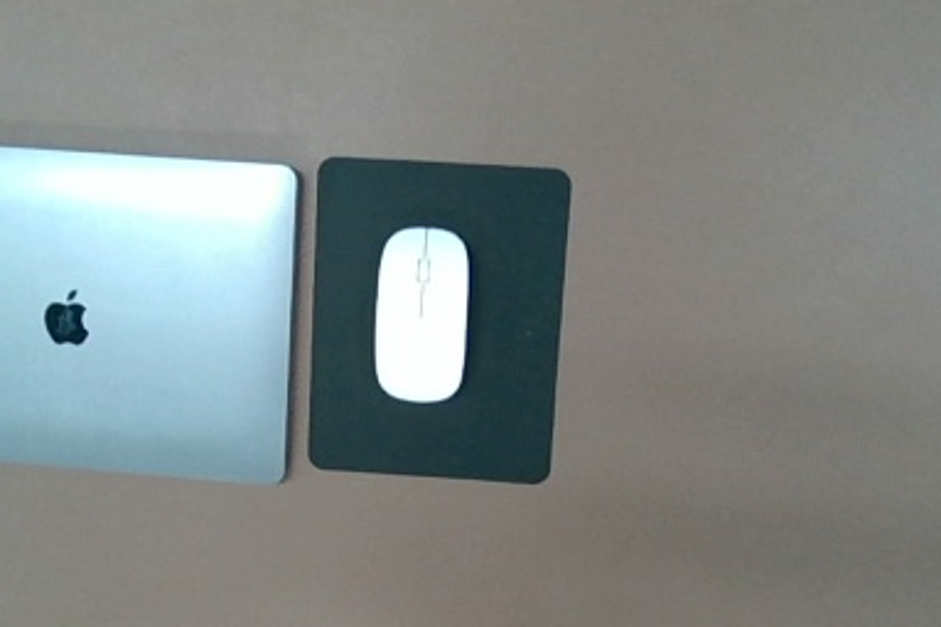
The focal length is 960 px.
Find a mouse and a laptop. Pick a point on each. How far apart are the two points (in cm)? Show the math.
Mouse: at (421, 313), depth ≈ 62.2 cm
Laptop: at (67, 308), depth ≈ 63.1 cm
Difference in the image plane ≈ 23.5 cm
Depth difference = 63.1 − 62.2 = 0.9 cm
Straight-line distance = √(difference in the image plane² + depth difference²) = √(23.5² + 0.9²) = 23.5 cm
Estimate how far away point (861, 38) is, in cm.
59.1
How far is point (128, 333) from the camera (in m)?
0.631
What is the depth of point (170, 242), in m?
0.619
